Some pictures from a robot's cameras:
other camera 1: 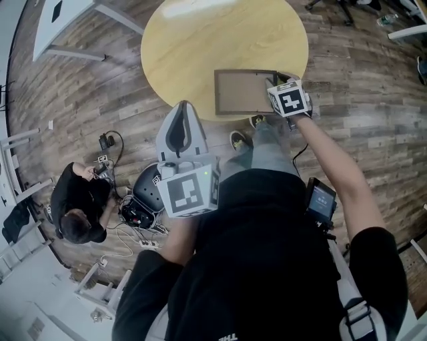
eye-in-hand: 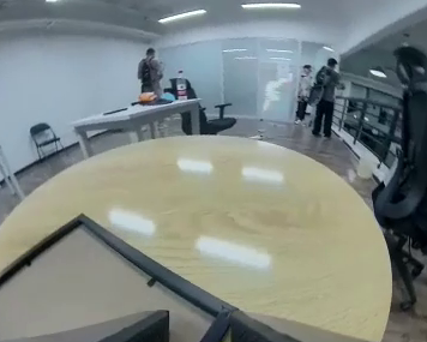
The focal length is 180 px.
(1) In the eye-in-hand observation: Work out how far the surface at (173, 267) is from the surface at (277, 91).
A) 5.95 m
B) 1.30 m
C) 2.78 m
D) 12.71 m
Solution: A
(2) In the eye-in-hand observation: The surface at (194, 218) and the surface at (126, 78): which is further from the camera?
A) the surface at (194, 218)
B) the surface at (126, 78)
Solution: B
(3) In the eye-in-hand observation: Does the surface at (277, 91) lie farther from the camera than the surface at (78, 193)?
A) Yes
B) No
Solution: A
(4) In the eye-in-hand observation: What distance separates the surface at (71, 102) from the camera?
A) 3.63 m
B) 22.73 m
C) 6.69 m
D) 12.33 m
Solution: A
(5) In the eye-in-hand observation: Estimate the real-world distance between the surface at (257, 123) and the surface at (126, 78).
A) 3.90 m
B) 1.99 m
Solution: A
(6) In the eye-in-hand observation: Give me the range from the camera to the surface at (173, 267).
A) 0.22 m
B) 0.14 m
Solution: B
